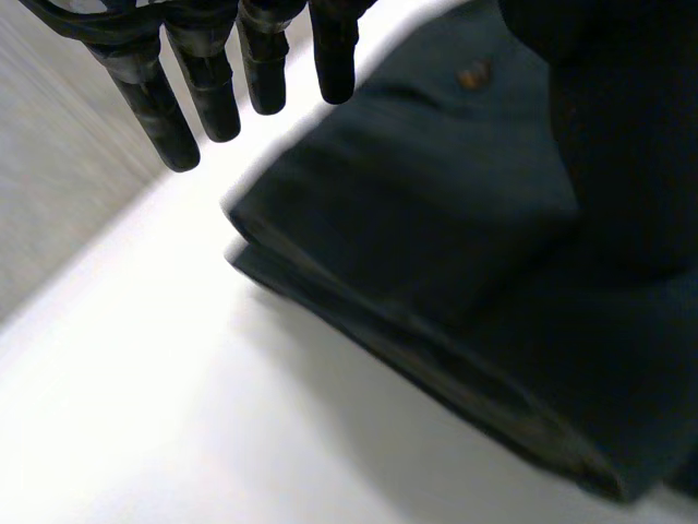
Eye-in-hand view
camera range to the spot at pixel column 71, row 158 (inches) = 20.3
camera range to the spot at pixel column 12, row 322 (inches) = 19.3
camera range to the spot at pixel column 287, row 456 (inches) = 9.9
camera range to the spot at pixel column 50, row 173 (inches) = 19.9
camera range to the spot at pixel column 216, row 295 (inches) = 14.3
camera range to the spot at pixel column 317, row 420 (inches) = 10.2
